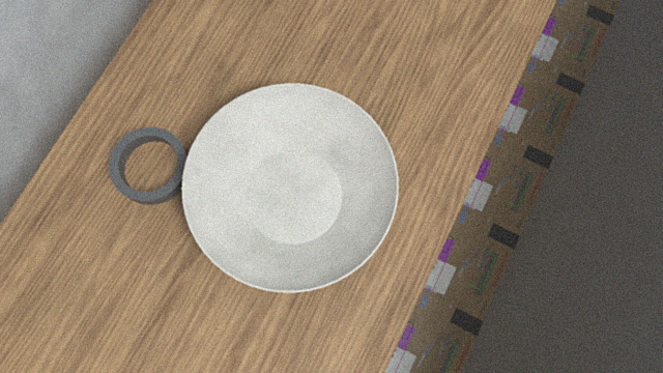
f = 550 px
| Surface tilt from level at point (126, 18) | 90 deg |
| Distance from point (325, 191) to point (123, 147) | 0.270 meters |
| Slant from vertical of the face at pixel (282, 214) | 90 deg |
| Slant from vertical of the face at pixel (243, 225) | 50 deg |
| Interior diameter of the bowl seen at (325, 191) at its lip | 0.256 meters |
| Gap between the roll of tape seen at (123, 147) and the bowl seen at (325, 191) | 0.036 meters |
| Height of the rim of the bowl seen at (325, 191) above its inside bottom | 0.067 meters |
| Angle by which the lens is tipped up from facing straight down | 15 deg |
